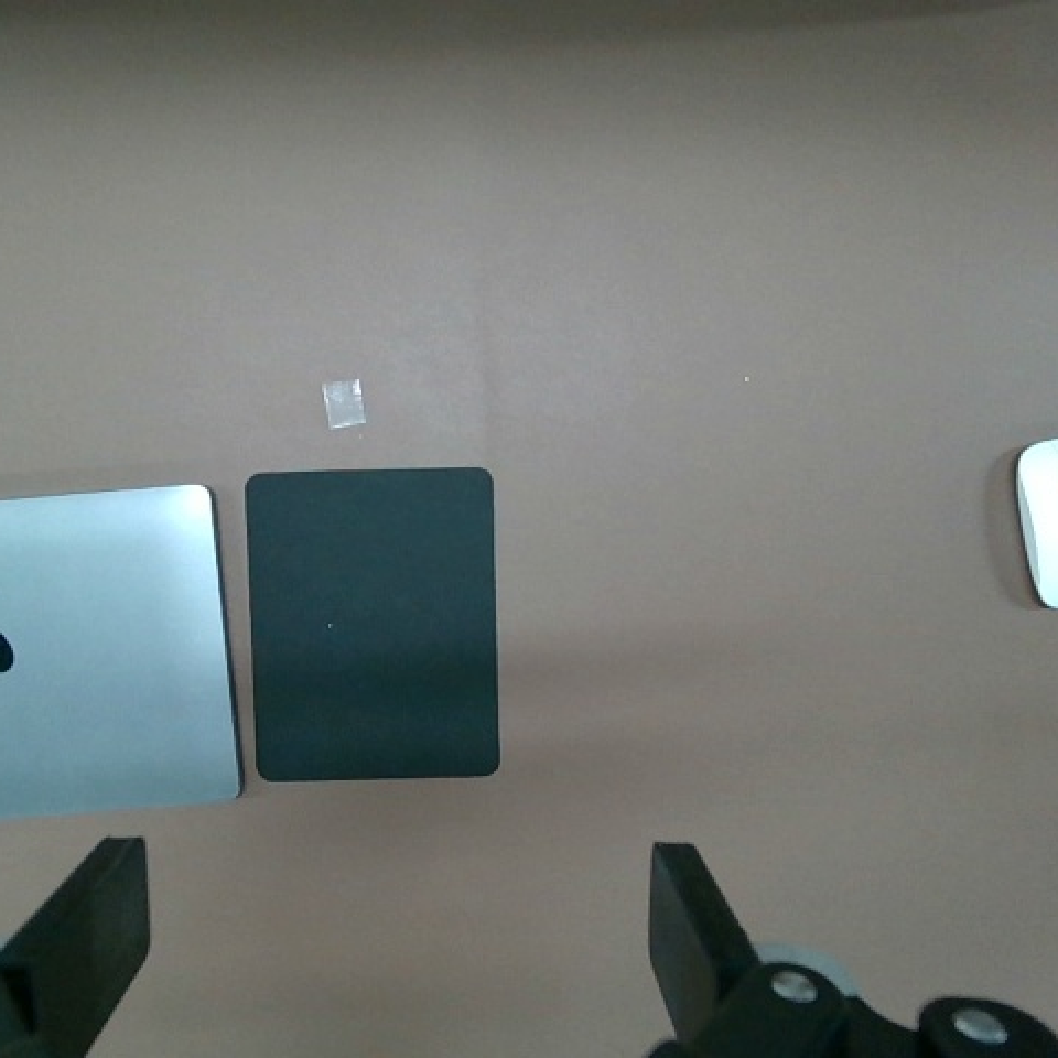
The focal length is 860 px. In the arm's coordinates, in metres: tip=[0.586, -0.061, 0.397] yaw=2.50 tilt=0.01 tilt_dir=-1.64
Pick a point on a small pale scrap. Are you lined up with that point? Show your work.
Small pale scrap: at (342, 395)
Where the gripper would land: (441, 581)
Gap right in the image ≈ -0.063 m
Gap up in the image ≈ 0.123 m
Image right, in the arm's axes = (cos(yaw), sin(yaw)) = (cos(2.50), sin(2.50)) = (-0.801, 0.598)
Image up, in the arm's axes = (-sin(yaw), cos(yaw)) = (-0.598, -0.801)
Move = gap right × image right + gap up × image up = -0.063 × (-0.801, 0.598) + 0.123 × (-0.598, -0.801) = (-0.023, -0.136) m
New position = tip + move = (0.586, -0.061) + (-0.023, -0.136) = (0.563, -0.197) m
Distance to move = √((-0.023)² + (-0.136)²) = 0.138 m
Lined up (within 0.02 m)? 0.138 ≥ 0.02, so no
